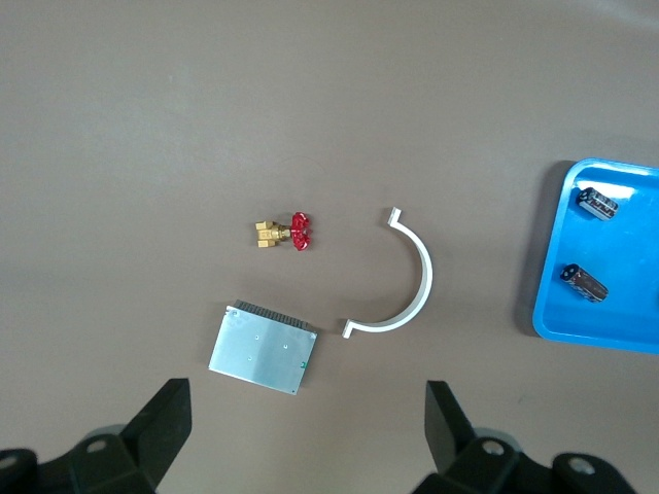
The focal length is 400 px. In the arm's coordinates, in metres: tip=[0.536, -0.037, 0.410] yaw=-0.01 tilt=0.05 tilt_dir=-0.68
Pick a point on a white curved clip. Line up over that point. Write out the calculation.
White curved clip: at (406, 316)
Spot straight below the gripper: (313, 259)
Error right in the picture ~ 0.130 m
Error up in the picture ~ -0.082 m
Picture right, in the arm's axes = (cos(yaw), sin(yaw)) = (cos(-0.01), sin(-0.01)) = (1.000, -0.010)
Picture up, in the arm's axes = (-sin(yaw), cos(yaw)) = (0.010, 1.000)
Move = error right * picture right + error up * picture up = 0.130 * (1.000, -0.010) + (-0.082) * (0.010, 1.000) = (0.129, -0.083) m
New position = tip + move = (0.536, -0.037) + (0.129, -0.083) = (0.665, -0.120) m
Length of the move = sqrt(0.129**2 + (-0.083)**2) = 0.153 m
Lined up to begin with (within 0.02 m)? 0.153 >= 0.02, so no
